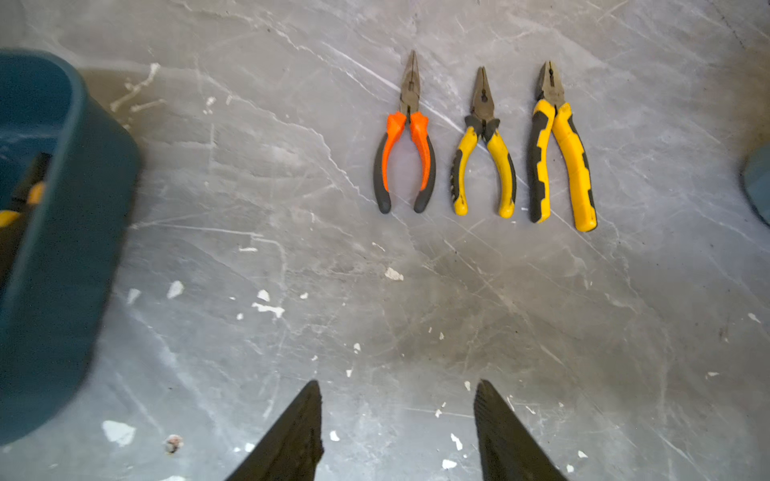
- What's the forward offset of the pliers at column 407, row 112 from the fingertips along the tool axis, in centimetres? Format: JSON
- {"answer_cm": 22.7}
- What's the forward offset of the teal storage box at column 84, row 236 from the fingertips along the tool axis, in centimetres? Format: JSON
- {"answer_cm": 9.4}
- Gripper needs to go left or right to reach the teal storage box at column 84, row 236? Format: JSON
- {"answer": "left"}
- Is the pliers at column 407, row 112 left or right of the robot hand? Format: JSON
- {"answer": "right"}
